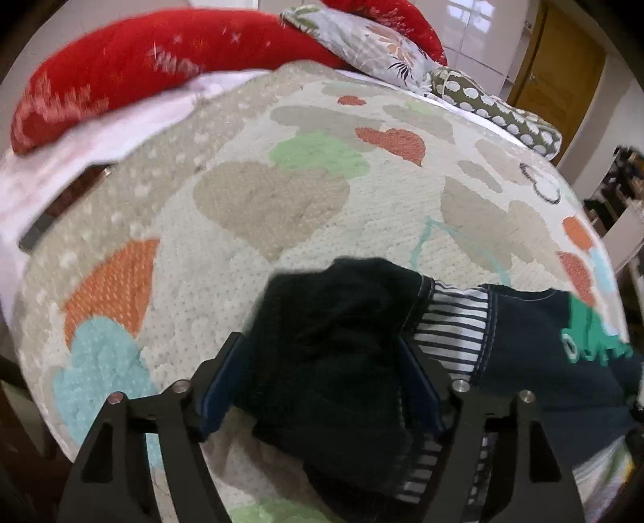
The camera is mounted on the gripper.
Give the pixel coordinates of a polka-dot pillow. [490, 108]
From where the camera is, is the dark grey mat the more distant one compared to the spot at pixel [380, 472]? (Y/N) Not visible.
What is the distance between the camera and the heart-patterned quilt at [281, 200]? About 183 millimetres.
